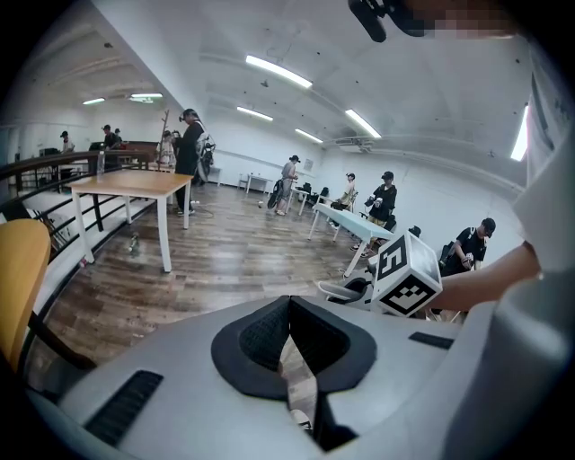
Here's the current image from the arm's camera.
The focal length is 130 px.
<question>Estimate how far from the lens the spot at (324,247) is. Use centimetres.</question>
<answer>258.0cm</answer>
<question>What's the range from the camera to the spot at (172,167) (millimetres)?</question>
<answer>2034mm</answer>
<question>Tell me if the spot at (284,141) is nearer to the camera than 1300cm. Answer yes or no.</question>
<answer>yes</answer>
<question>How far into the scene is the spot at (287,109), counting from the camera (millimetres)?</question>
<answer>3683mm</answer>
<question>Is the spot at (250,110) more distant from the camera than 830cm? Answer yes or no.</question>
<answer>no</answer>
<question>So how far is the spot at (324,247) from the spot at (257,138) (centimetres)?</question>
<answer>511.2cm</answer>
